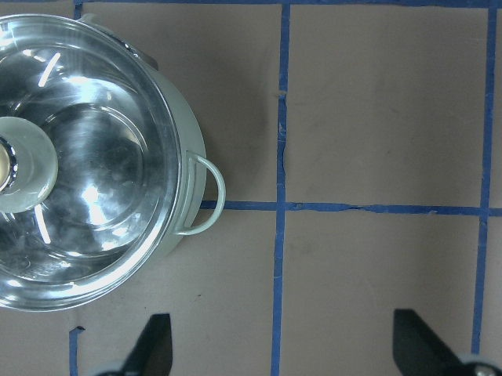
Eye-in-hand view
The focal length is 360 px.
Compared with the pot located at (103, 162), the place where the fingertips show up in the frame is lower.
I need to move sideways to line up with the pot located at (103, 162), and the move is 165 millimeters left.
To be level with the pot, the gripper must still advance 217 millimeters.
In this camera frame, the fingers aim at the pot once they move up.
